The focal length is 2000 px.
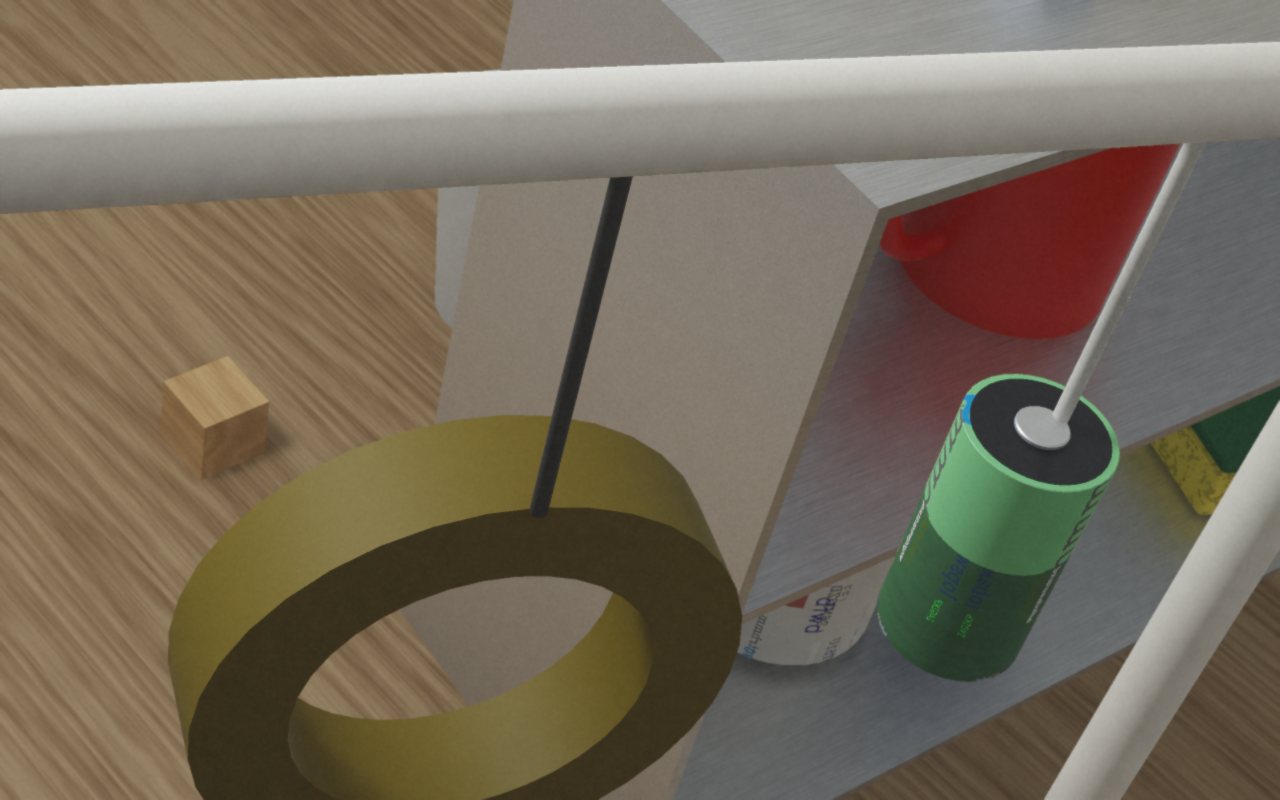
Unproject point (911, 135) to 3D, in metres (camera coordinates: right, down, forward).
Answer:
(0.043, -0.042, 0.317)

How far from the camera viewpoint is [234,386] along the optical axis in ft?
2.727

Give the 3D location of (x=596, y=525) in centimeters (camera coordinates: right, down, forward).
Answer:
(-0.8, 2.4, 37.5)

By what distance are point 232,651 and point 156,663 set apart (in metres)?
0.413

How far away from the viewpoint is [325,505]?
36.9 centimetres

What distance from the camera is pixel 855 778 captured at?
30.87 inches

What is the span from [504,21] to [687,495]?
0.758m

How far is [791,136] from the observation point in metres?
0.308

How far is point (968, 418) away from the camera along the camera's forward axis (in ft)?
1.305

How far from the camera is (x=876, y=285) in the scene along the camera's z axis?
74.3 cm

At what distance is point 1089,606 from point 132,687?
409 mm

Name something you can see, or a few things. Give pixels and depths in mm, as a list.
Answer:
- block (214, 417): 816 mm

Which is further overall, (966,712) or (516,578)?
(966,712)

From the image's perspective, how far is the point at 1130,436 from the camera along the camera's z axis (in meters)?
0.711

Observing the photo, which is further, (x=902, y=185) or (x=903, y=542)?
(x=902, y=185)

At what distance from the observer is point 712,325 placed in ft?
1.875

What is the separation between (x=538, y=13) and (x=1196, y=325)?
30.9 centimetres

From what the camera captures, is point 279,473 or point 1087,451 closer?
point 1087,451
